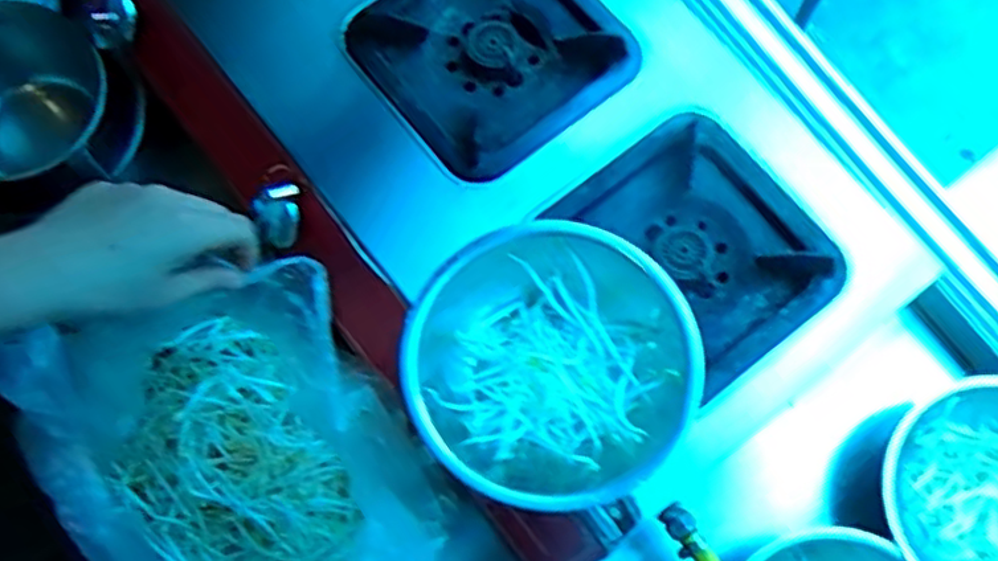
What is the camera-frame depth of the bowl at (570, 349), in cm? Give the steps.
Edges: (399, 366), (704, 366)
Actual span across the view ≈ 20.5 cm
Span in pixels = 704 - 399 = 305 px
Focal length ≈ 770 px
Distance = focal length * actual span / span in pixels = 770 * 20.5 / 305 = 51.8 cm
